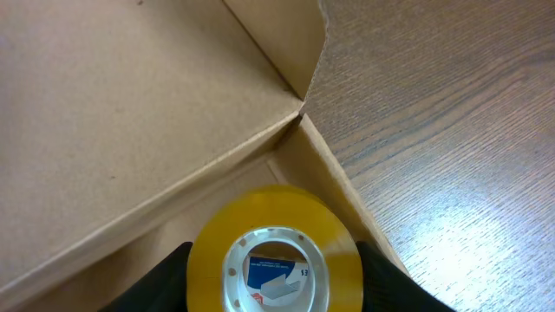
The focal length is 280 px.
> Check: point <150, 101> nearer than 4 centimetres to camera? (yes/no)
no
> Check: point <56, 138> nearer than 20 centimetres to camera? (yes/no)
yes
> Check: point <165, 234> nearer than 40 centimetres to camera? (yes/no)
yes
